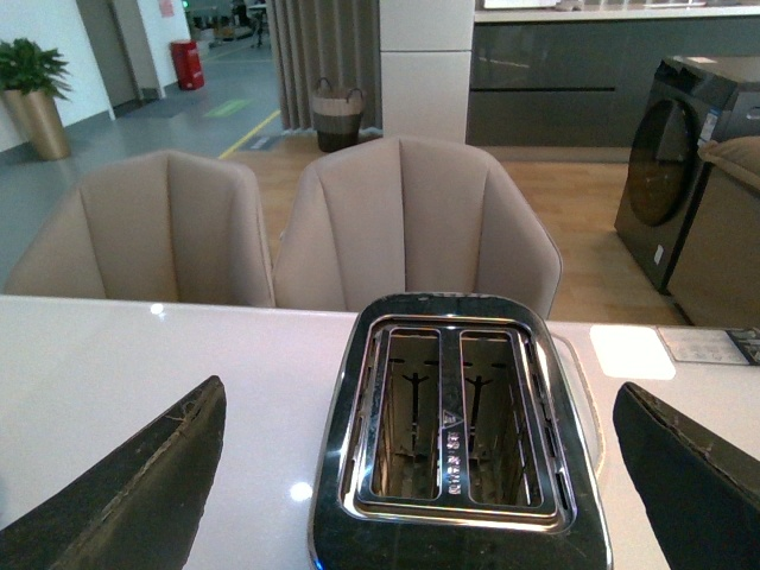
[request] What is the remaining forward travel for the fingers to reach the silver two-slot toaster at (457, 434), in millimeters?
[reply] 121 millimeters
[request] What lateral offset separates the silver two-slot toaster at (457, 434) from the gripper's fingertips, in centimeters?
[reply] 4 centimeters to the right
